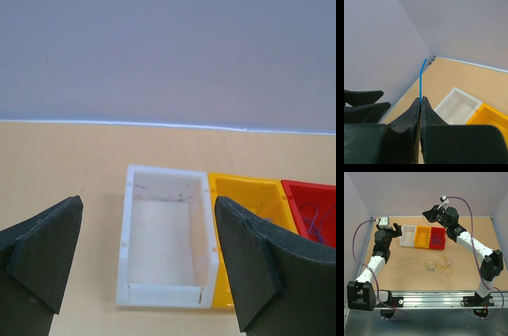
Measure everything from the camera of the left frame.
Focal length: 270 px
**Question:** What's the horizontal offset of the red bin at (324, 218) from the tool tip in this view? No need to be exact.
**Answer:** right by 0.29 meters

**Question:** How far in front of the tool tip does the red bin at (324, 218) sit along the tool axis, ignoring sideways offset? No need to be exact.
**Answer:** approx. 0.15 meters

